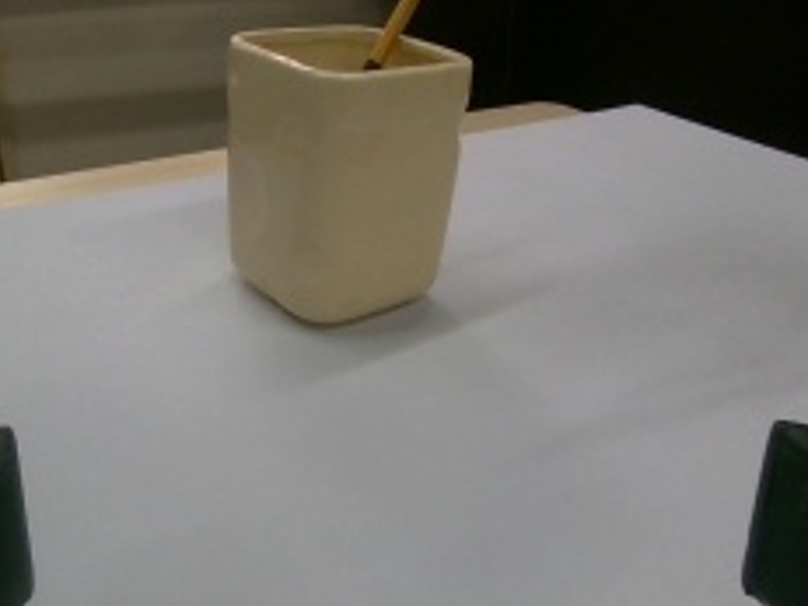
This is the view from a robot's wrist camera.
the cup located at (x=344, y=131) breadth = 0.10 metres.
